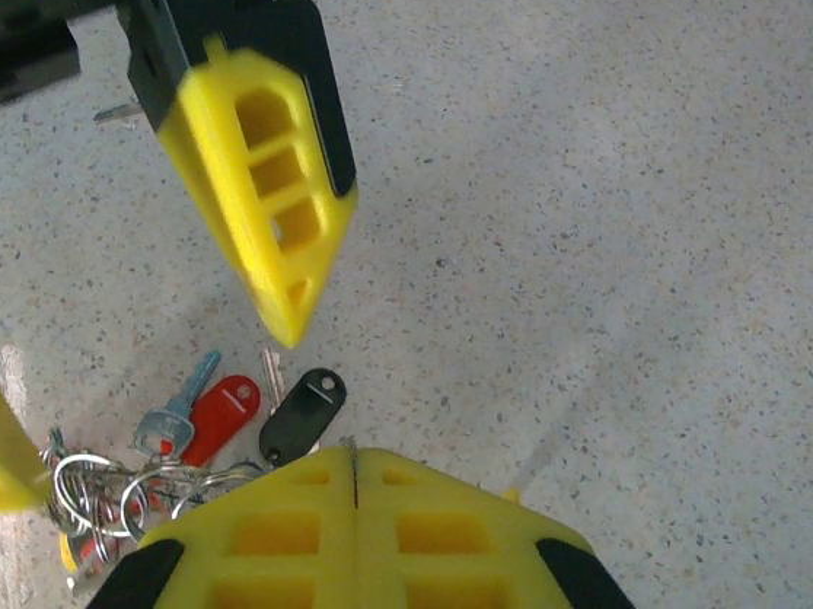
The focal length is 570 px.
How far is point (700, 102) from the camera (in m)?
0.369
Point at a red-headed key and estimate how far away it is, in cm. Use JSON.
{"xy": [217, 413], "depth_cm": 24.6}
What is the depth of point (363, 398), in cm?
25.8
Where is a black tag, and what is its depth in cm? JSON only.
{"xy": [305, 413], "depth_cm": 25.0}
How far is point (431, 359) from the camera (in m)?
0.270
